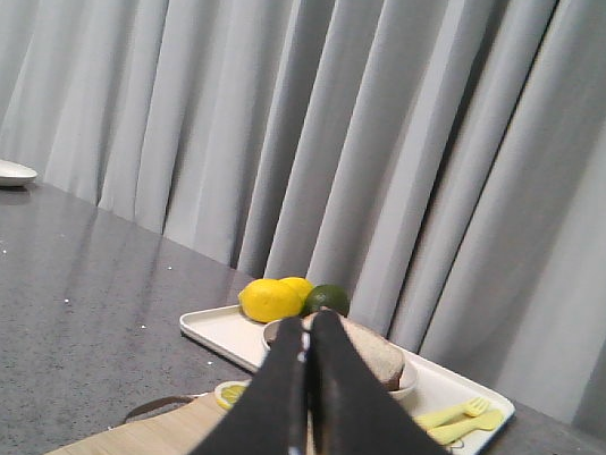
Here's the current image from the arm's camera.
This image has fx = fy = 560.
farther target (the surface at <404, 320>, the sandwich) = the surface at <404, 320>
